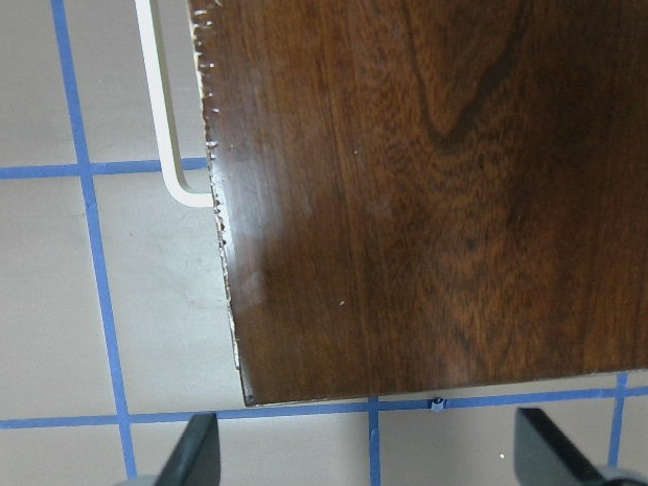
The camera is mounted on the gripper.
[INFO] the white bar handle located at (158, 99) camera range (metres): 0.26
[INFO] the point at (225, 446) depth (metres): 0.48
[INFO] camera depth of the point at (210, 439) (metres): 0.13
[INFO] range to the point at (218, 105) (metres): 0.20
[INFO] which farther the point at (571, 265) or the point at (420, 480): point at (420, 480)
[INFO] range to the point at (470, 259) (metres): 0.22
